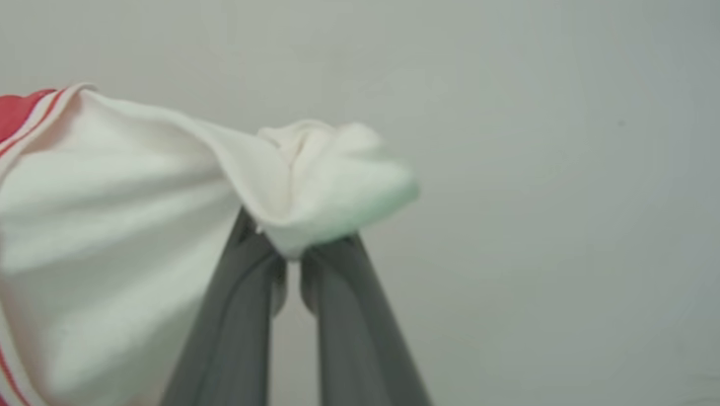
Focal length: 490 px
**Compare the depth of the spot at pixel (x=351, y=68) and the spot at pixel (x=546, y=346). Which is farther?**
spot at pixel (x=546, y=346)

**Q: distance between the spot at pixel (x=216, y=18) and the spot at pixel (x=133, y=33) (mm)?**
69

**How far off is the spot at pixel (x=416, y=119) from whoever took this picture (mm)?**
398

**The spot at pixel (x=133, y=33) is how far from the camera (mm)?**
352

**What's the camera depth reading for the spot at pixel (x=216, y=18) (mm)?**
356

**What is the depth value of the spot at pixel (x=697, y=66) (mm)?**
394

